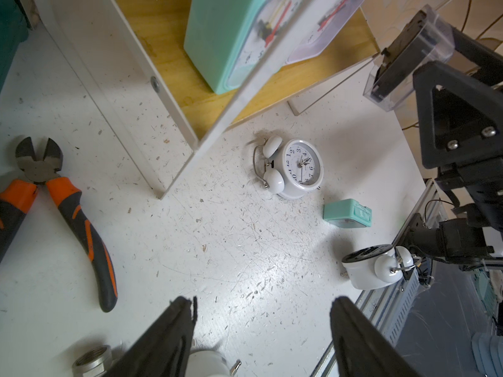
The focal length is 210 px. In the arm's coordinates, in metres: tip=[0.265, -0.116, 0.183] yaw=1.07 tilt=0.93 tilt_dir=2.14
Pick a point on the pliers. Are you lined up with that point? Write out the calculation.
Pliers: at (15, 199)
Where the gripper would land, going straight down: (179, 279)
Error right in the image ≈ -0.136 m
Error up in the image ≈ 0.061 m
Image right, in the arm's axes = (cos(yaw), sin(yaw)) = (cos(1.07), sin(1.07)) = (0.480, 0.877)
Image up, in the arm's axes = (-sin(yaw), cos(yaw)) = (-0.877, 0.480)
Move = error right * image right + error up * image up = -0.136 * (0.480, 0.877) + 0.061 * (-0.877, 0.480) = (-0.119, -0.090) m
Target = tip + move = (0.265, -0.116) + (-0.119, -0.090) = (0.146, -0.206) m
Length of the move = sqrt((-0.119)^2 + (-0.090)^2) = 0.149 m
Lined up (within 0.02 m)? 0.149 >= 0.02, so no
